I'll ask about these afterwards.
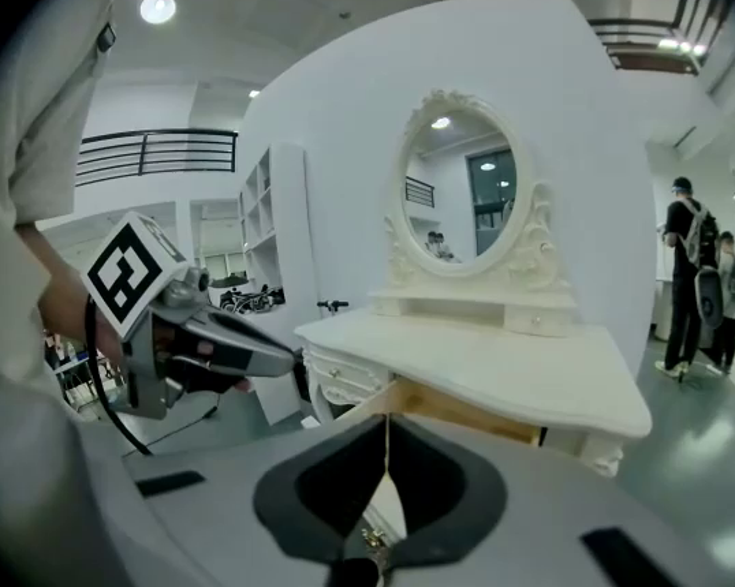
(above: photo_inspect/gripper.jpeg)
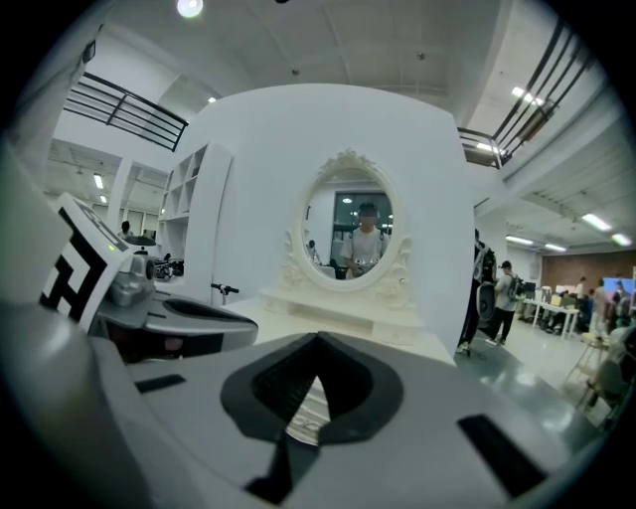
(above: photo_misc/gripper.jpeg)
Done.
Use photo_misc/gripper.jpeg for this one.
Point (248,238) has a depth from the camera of 93.6 cm.
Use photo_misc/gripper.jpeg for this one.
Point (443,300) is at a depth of 54.6 cm.
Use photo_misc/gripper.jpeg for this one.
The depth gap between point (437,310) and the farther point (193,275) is 36.4 cm.
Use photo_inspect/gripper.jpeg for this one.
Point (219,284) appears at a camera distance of 220.6 cm.
